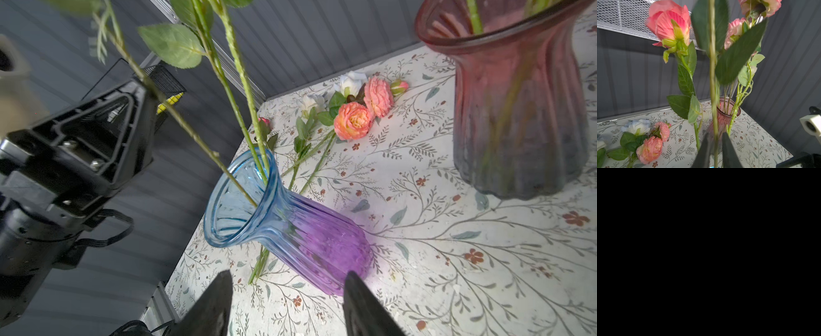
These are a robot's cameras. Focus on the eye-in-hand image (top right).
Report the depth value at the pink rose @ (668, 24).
Approx. 14.2 centimetres
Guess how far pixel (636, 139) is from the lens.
Approx. 36.2 centimetres
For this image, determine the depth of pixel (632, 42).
Approx. 37.8 centimetres
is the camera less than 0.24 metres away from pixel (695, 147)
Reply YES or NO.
NO
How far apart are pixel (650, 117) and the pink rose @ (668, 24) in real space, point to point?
Approx. 46.8 centimetres
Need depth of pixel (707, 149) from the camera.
Approx. 7.2 centimetres
